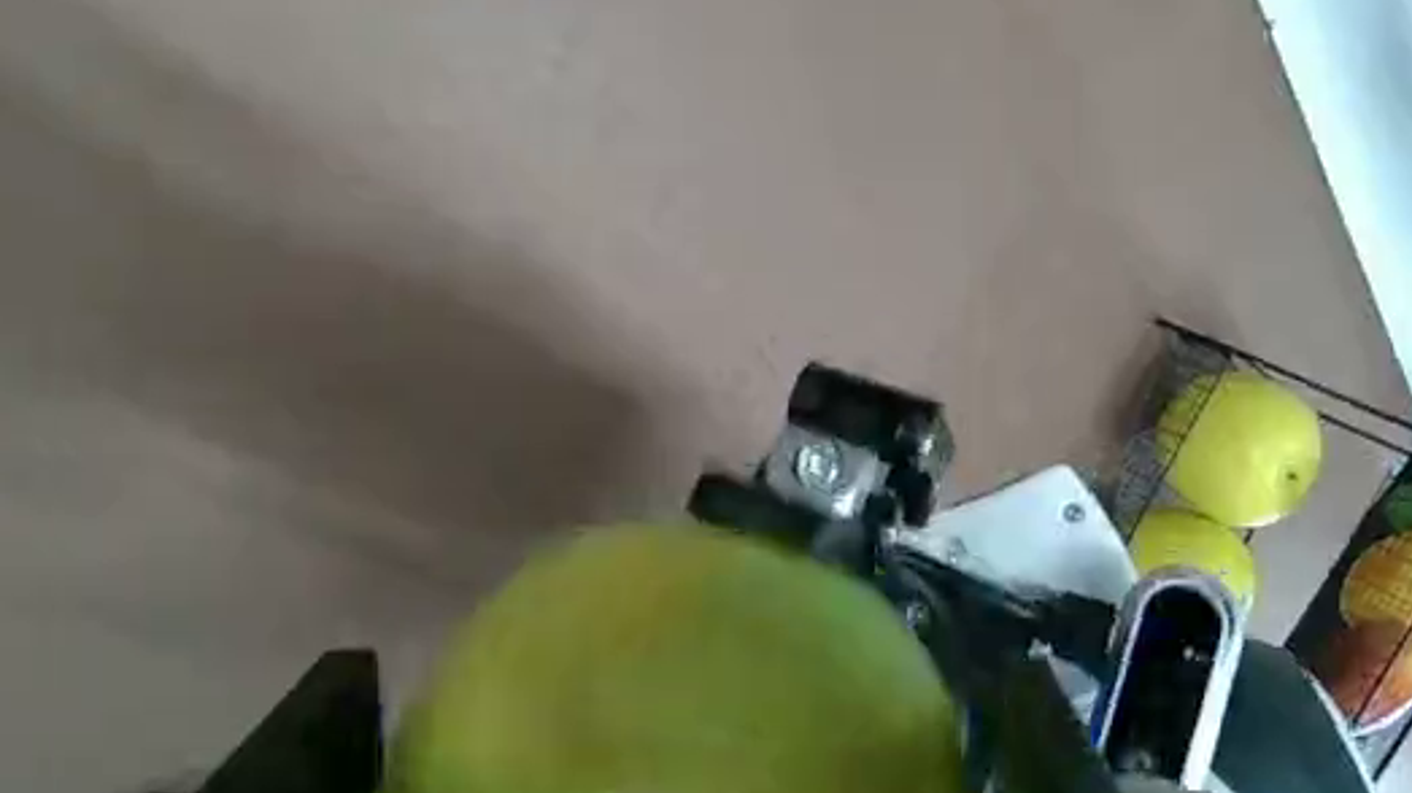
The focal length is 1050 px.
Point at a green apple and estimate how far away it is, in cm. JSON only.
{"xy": [681, 748], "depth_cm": 11.9}
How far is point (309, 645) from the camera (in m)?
0.46
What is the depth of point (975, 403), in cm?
67.5
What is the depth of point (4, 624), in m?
0.39
